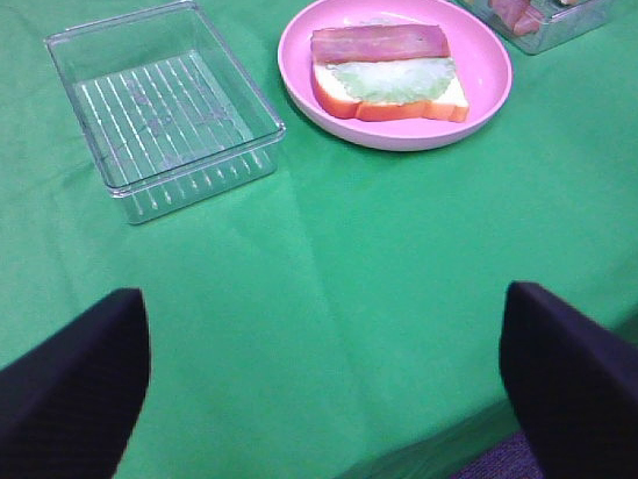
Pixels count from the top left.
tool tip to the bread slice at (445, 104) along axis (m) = 0.380
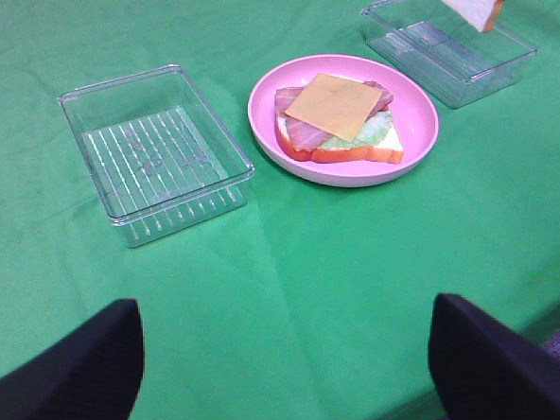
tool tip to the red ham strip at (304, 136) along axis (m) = 0.387
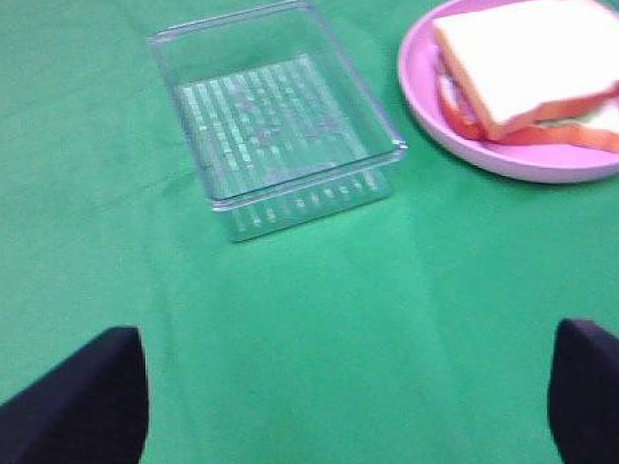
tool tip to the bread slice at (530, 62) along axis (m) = 0.386
